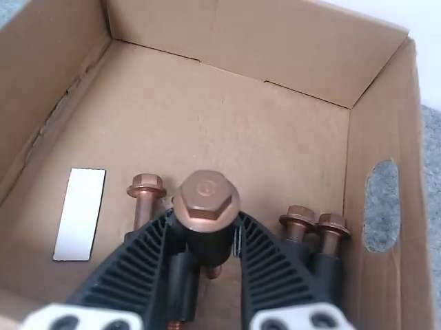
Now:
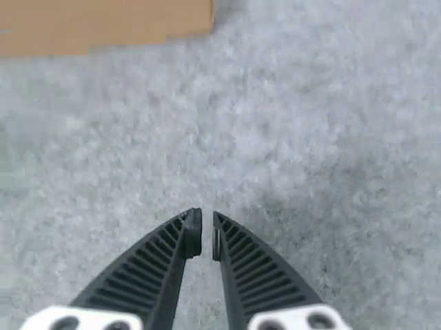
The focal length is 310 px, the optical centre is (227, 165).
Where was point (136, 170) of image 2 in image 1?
out of view
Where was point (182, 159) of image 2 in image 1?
out of view
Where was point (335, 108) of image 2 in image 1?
out of view
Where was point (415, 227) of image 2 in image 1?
out of view
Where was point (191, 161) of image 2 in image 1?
out of view
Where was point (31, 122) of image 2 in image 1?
out of view
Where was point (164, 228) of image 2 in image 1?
on the gripper
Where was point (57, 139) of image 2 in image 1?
out of view
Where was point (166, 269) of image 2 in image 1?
on the gripper
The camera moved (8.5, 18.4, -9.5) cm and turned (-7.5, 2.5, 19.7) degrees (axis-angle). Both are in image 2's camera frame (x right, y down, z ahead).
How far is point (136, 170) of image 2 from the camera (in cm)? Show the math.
Match in image 1: out of view, so can't triangulate
Depth ≈ 21.2 cm
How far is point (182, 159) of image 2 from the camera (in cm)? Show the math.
Match in image 1: out of view, so can't triangulate
Depth ≈ 21.7 cm
